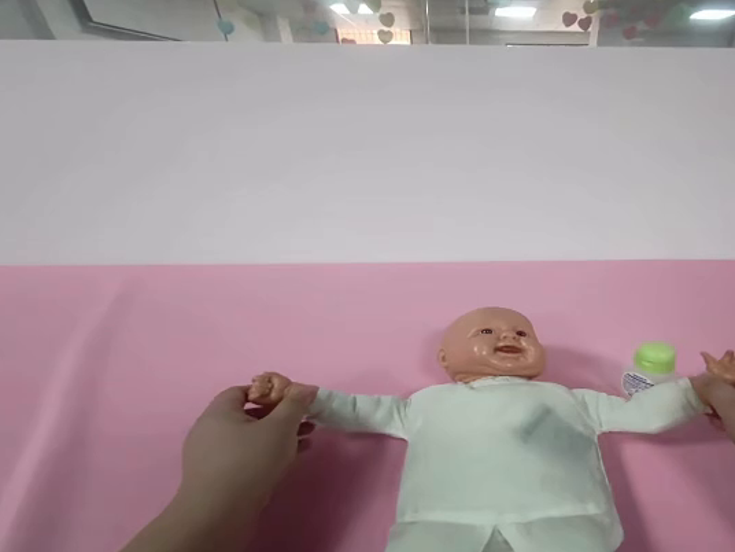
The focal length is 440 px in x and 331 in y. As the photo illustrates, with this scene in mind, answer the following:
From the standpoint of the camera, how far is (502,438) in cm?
34.5

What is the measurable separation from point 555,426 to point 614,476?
0.094 metres

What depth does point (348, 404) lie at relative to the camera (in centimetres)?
45.0

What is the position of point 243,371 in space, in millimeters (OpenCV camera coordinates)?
(-146, 164, 622)

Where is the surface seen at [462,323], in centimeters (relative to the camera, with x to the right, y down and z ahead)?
(10.6, 7.2, 47.8)

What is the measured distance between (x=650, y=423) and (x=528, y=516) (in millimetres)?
170

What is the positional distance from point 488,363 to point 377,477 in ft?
0.556

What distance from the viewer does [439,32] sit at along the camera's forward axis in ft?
23.988

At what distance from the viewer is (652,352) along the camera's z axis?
38.7cm

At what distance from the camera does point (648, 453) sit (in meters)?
0.358

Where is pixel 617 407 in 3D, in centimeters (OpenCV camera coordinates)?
(23.3, 16.7, 36.3)

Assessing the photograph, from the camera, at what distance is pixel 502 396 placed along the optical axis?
0.393 meters

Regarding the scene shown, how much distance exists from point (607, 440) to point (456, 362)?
0.610ft

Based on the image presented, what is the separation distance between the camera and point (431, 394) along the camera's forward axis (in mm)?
441

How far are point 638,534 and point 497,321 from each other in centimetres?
26.8

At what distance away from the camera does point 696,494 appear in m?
0.308

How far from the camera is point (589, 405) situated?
0.381 metres
